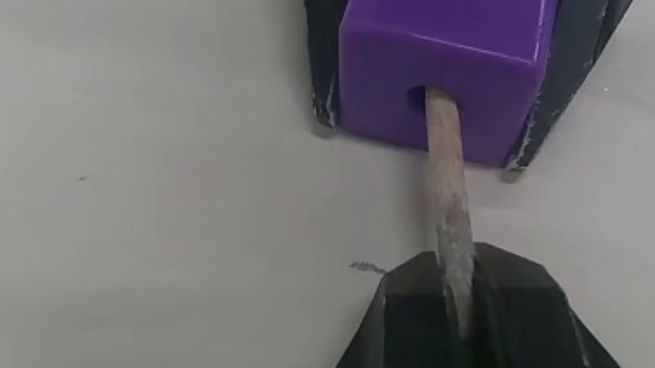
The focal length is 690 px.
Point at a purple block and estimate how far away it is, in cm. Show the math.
Location: (450, 11)
Edges: (350, 1), (548, 46)
Apparent span = sqrt((548 - 350)**2 + (46 - 1)**2) = 203 px
Real span ~ 2.8 cm
Depth = focal length * real span / apparent span = 690 * 2.8 / 203 = 9.5 cm
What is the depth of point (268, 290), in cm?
10.1
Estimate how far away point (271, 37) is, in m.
0.121
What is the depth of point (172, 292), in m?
0.100
